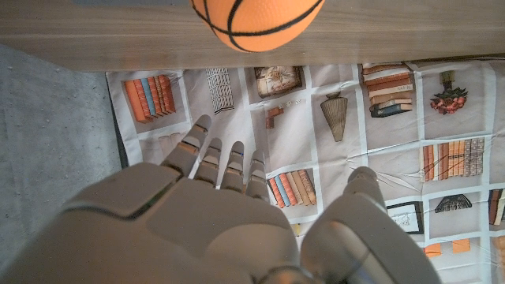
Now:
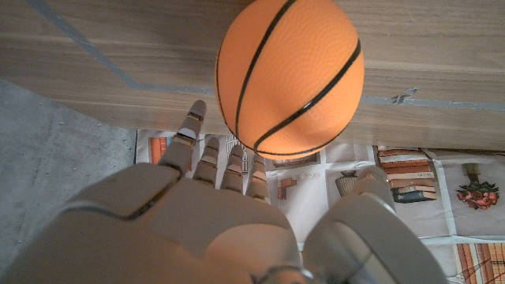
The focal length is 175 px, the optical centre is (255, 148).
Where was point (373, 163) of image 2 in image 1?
[357, 82]
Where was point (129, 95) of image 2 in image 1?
[79, 19]
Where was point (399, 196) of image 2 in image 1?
[379, 111]
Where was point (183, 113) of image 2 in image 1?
[154, 40]
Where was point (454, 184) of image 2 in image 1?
[430, 94]
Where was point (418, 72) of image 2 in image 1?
out of view
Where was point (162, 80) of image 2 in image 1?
out of view
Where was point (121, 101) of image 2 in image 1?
[72, 29]
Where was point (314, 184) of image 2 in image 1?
[300, 110]
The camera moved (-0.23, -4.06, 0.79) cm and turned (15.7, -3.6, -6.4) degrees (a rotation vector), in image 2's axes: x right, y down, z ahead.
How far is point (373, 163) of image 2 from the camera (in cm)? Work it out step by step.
In image 1: (357, 82)
Lens distortion: small, but non-square pixels can throw off triangulation
Depth ≈ 51.1 cm
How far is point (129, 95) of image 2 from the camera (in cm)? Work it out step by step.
In image 1: (79, 19)
Lens distortion: small, but non-square pixels can throw off triangulation
Depth ≈ 32.1 cm
